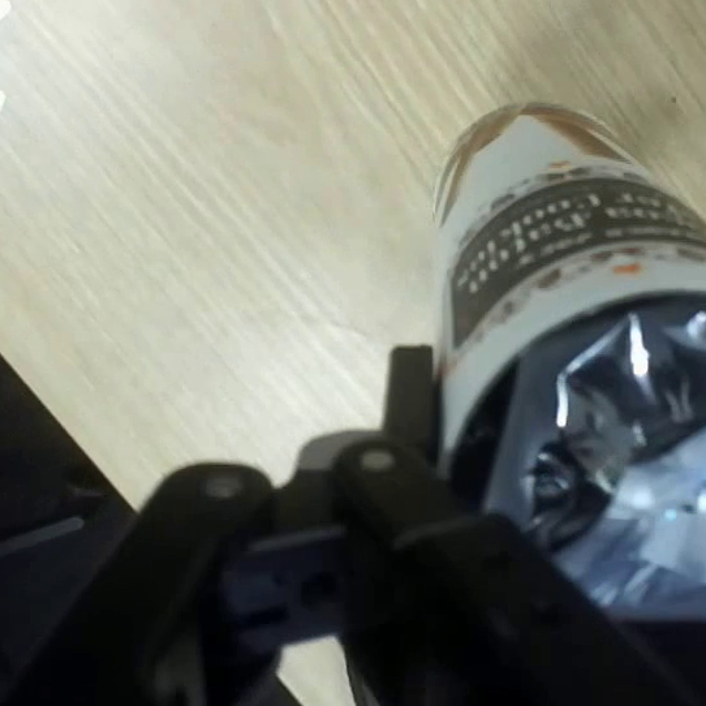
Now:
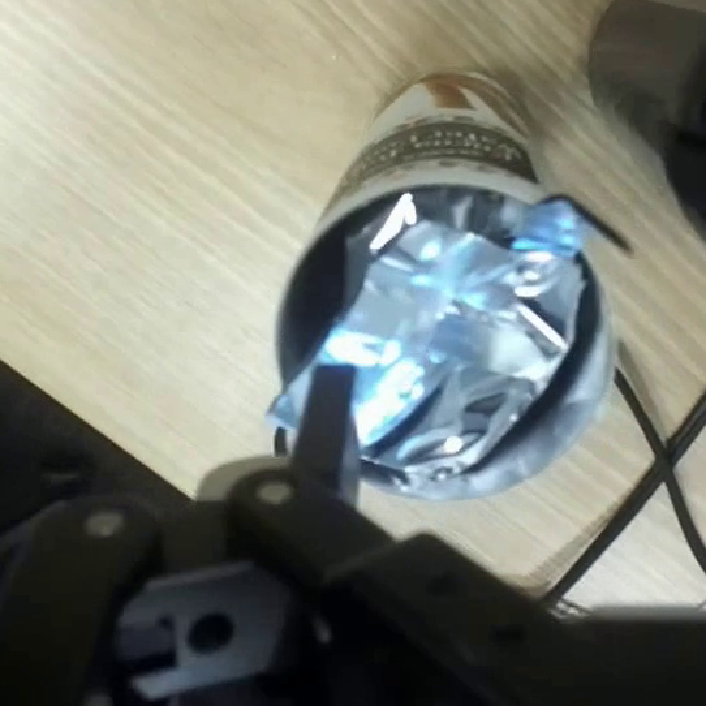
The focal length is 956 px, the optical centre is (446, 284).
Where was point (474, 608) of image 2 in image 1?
on the gripper
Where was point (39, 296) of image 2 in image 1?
[164, 438]
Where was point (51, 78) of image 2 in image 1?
[229, 257]
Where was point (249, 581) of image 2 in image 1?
on the gripper
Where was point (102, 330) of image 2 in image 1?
hidden
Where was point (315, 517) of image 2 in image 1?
on the gripper
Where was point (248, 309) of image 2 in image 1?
hidden
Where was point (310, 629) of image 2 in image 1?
on the gripper
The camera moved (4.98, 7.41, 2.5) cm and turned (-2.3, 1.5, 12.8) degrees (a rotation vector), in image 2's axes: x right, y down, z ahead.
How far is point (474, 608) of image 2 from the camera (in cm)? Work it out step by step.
Match in image 1: it moves with the camera, so can't triangulate
Estimated depth ≈ 8.8 cm
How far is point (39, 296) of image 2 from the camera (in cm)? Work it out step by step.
Match in image 1: (164, 438)
Lens distortion: small
Corrected for the turn = (164, 438) rotated by (2.3, -1.5, -12.8) degrees = (176, 461)
Shift in y = 461 - 296 = 165 px
Pixels from centre = 461 - 284 = 177 px
Depth = (focal length * move down - pixels from centre * move ahead) / shift = (956 * 7.41 - 177 * 2.5) / 165 = (7083.96 - 442.5) / 165 = 6641.46 / 165 = 40.3 cm
